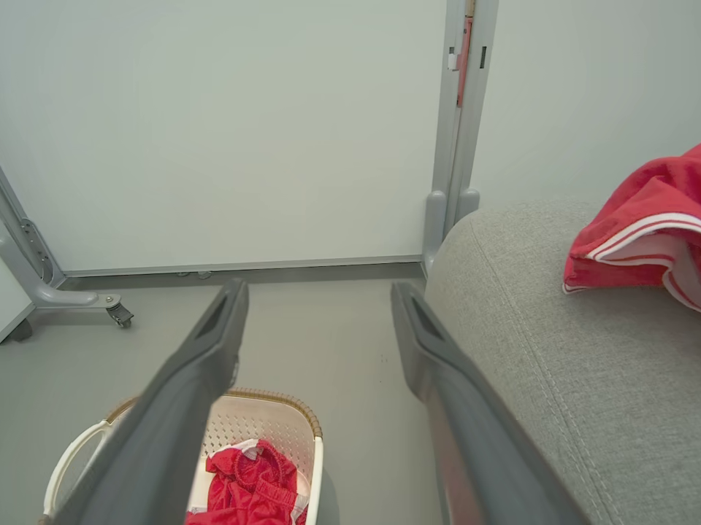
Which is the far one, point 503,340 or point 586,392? Point 503,340
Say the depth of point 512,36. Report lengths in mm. Approximately 630 mm
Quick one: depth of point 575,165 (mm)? Approximately 759 mm
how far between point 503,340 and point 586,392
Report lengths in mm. Approximately 77 mm
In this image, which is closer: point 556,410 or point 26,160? Point 556,410
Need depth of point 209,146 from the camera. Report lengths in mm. Approximately 702 mm
